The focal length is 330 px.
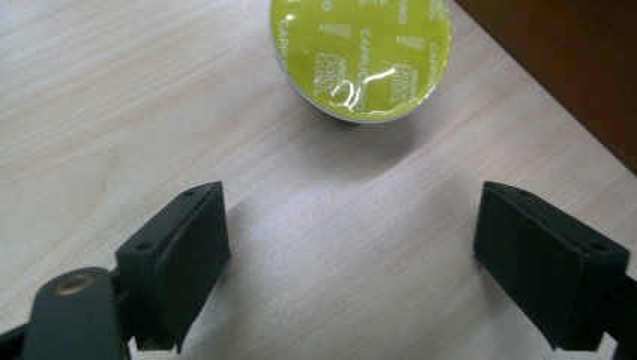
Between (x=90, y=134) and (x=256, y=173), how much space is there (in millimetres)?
65

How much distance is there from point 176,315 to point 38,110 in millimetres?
113

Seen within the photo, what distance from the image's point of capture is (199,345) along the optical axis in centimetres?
9.8

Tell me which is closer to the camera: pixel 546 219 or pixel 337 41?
pixel 546 219

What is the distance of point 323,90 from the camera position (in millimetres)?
91

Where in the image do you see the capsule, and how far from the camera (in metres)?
(362, 53), 0.092 metres

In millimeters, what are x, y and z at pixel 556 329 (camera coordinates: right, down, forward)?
(48, 30, 65)

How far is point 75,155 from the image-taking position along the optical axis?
11.8 centimetres

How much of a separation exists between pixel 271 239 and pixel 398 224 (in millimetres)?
43

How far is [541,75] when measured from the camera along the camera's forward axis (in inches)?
4.94

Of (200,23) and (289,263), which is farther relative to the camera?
(200,23)

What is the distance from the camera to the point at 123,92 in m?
0.13

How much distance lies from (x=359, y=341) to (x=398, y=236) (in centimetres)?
3.5

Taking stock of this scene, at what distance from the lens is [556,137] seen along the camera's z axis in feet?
0.40

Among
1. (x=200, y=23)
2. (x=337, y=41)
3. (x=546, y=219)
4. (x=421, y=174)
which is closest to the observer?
(x=546, y=219)

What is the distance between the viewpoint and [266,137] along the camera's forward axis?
0.12 meters

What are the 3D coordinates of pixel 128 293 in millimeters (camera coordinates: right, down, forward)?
(-35, 21, 59)

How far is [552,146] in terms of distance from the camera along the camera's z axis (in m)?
0.12
